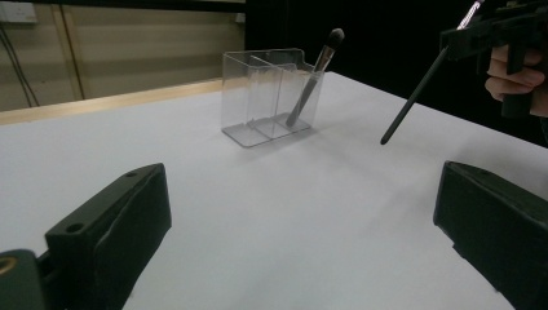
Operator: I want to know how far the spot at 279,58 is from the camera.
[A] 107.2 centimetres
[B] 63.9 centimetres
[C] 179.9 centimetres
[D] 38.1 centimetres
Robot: [D] 38.1 centimetres
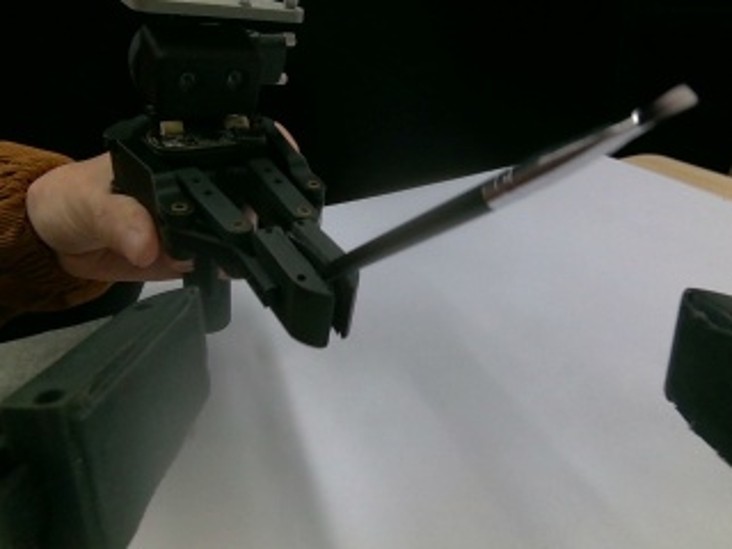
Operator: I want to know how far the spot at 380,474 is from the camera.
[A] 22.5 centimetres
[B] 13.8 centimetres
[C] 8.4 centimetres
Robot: [A] 22.5 centimetres
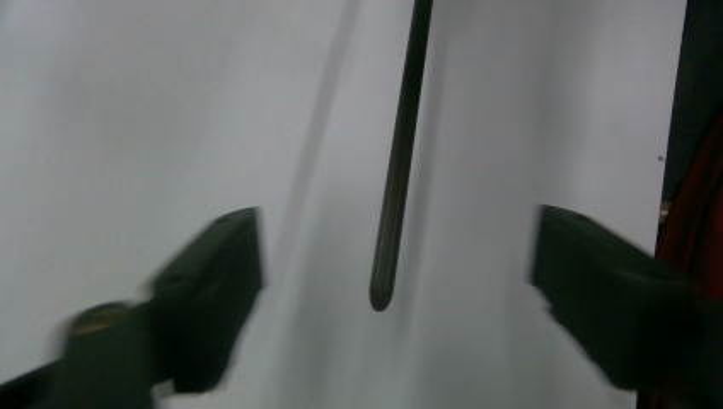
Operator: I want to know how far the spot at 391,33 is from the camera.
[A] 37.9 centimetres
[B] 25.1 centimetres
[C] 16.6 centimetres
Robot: [C] 16.6 centimetres
